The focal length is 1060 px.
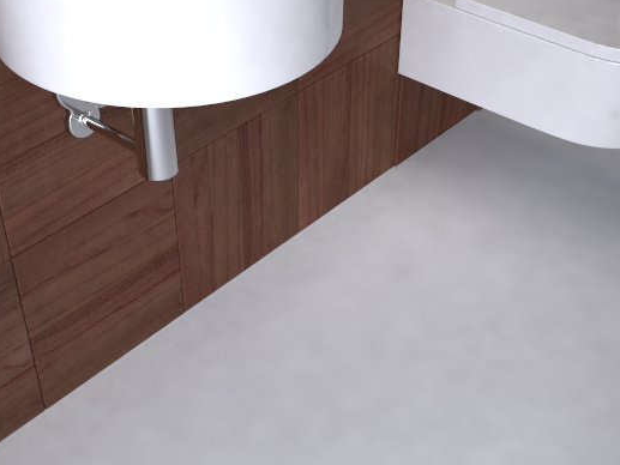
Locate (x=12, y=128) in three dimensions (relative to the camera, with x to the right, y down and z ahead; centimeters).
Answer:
(-40, -14, 145)

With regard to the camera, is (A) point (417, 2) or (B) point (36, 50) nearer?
(B) point (36, 50)

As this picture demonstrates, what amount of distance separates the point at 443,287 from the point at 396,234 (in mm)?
180

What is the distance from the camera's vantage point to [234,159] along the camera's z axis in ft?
6.11

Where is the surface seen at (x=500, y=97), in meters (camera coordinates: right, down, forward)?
(0.36, -0.25, 2.02)

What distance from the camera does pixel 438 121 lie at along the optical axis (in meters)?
2.38

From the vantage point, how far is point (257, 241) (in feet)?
6.63

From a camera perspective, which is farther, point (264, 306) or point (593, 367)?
point (264, 306)

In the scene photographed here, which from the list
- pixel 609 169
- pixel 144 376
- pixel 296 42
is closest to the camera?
pixel 296 42

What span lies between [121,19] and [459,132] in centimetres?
145

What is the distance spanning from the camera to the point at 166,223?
5.86ft

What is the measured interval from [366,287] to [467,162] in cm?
49

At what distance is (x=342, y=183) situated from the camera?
7.15ft

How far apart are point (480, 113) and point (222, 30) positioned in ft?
4.87

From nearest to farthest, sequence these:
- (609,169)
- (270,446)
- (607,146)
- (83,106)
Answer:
1. (83,106)
2. (270,446)
3. (607,146)
4. (609,169)

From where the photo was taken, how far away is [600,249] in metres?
2.09

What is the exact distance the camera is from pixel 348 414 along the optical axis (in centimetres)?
174

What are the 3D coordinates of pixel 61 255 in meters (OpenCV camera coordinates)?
(-0.37, 0.04, 1.62)

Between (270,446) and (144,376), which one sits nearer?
(270,446)

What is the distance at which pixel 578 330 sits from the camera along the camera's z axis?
74.9 inches

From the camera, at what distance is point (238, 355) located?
1844 mm

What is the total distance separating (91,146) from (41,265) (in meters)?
0.19

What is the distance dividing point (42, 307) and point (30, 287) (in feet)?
0.17
